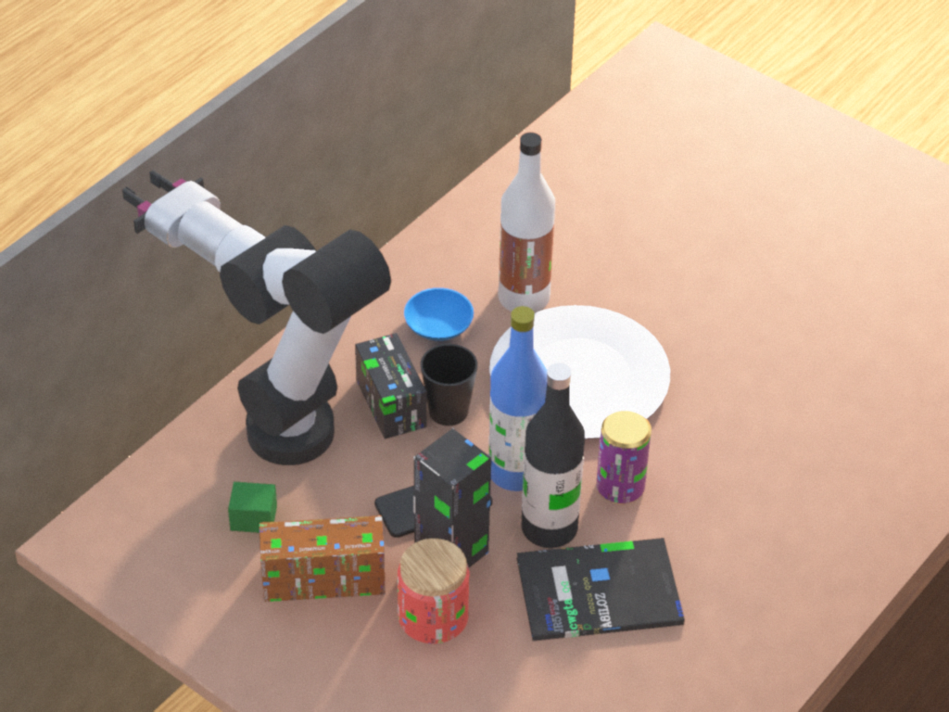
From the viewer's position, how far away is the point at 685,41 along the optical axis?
3662 millimetres

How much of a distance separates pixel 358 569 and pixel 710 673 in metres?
0.46

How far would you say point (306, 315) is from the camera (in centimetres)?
273.4

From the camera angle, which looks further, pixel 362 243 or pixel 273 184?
pixel 273 184

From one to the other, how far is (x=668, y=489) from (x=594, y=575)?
18.8 centimetres

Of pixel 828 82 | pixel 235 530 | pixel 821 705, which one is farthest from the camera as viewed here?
pixel 828 82

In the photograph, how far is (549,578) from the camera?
2.88 m

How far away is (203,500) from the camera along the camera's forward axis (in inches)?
117.32

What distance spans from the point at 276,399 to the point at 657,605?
1.856 feet

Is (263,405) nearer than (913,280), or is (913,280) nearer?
(263,405)

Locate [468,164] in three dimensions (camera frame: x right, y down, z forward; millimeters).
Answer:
(-10, -325, 3781)

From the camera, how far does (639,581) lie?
288.2 centimetres

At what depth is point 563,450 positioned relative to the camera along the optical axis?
2.79 m

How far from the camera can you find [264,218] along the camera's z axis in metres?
3.35

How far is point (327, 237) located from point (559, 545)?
81.0 cm

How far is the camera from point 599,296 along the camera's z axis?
3.25 m

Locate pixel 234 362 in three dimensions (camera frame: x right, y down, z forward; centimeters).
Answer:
(-37.3, 0.9, 347.5)

